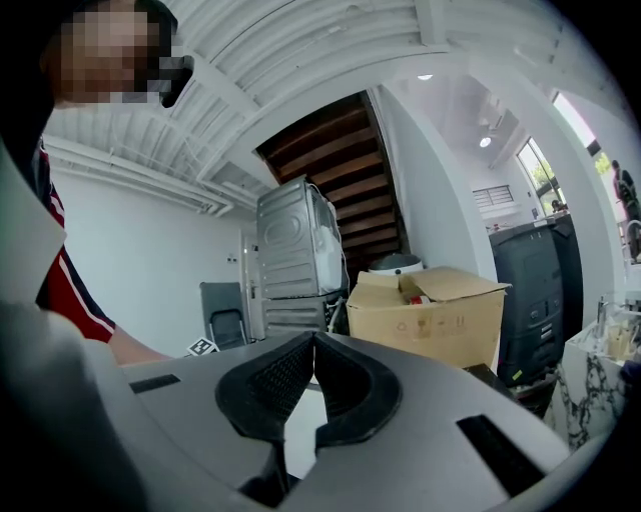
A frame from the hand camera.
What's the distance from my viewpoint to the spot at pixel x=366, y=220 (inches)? about 79.7 inches
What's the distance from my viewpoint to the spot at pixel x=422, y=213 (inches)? about 46.3 inches
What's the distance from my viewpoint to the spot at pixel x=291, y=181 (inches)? about 40.2 inches
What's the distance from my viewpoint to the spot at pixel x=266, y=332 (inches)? about 39.1 inches
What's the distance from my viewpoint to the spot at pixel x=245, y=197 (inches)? about 76.6 inches
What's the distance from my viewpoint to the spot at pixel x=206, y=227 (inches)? about 77.0 inches
